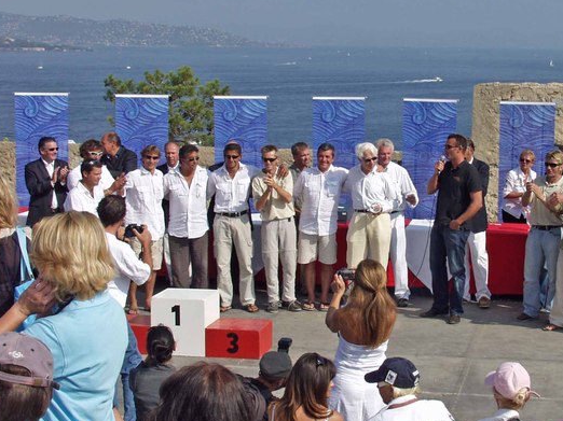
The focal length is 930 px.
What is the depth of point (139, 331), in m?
8.555
